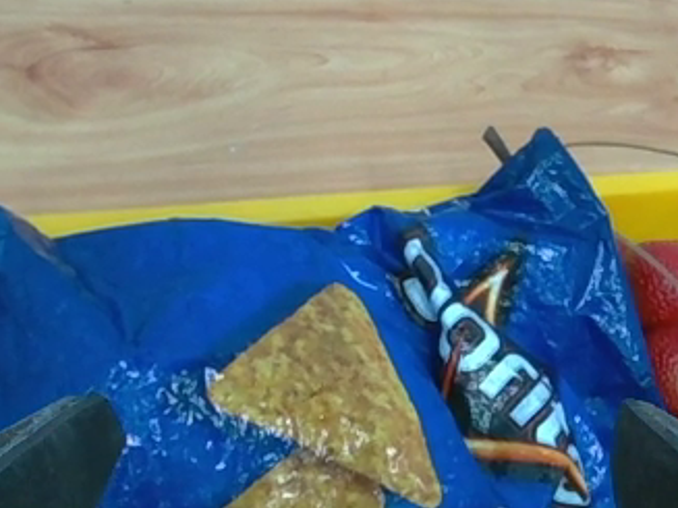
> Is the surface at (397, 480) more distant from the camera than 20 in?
no
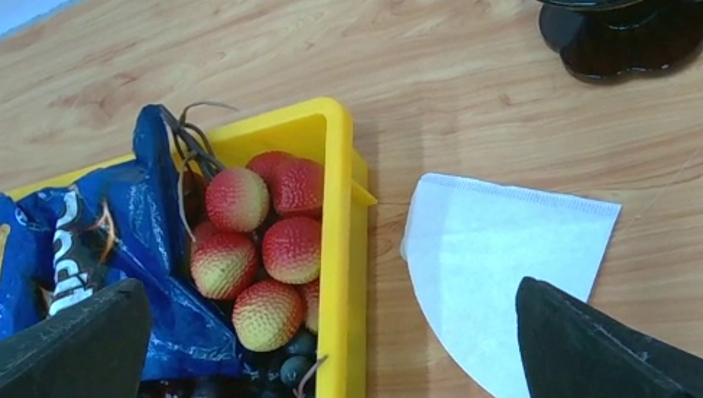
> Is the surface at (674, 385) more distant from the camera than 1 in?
yes
